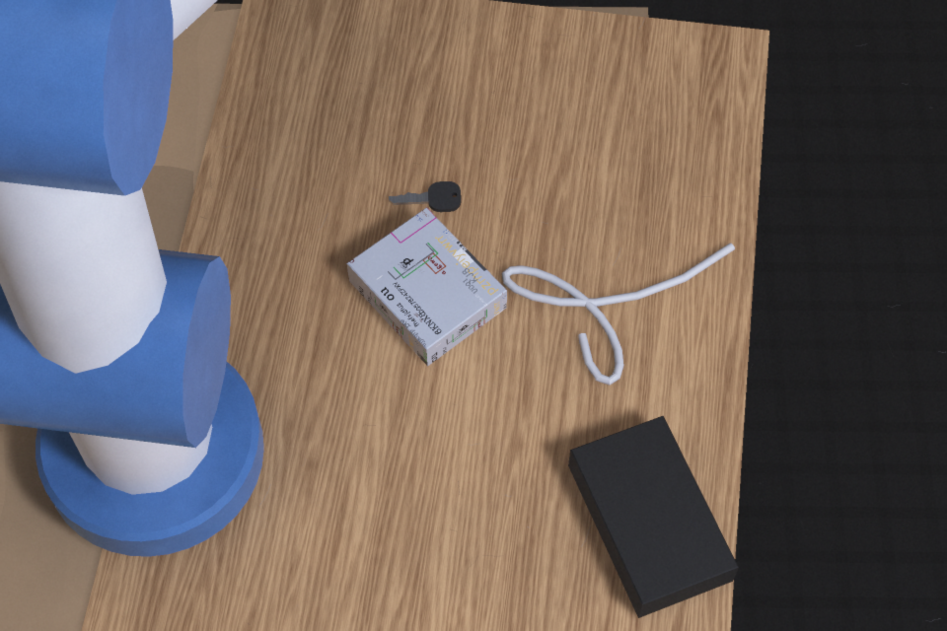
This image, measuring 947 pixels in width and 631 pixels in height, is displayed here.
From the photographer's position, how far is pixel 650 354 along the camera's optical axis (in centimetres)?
111.3

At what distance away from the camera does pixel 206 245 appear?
115.3 centimetres

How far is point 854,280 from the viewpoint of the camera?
204.6cm

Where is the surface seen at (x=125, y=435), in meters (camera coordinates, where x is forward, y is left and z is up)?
(0.916, 0.193, -0.067)

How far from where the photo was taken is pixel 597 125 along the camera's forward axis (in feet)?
3.940

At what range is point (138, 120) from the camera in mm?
736

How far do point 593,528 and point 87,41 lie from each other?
50.8cm

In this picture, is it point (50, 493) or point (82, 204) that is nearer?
point (82, 204)

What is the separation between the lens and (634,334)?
1.120m

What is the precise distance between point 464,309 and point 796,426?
3.106 ft

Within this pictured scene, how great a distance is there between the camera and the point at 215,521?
103.3 centimetres

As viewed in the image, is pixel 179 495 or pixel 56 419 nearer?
pixel 56 419

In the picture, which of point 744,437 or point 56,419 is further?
point 744,437

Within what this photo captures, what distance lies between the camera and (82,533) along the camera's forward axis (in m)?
1.038

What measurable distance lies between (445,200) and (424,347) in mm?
130

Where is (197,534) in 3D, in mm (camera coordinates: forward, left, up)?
(1033, 173, -137)

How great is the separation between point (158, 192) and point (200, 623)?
0.322 m
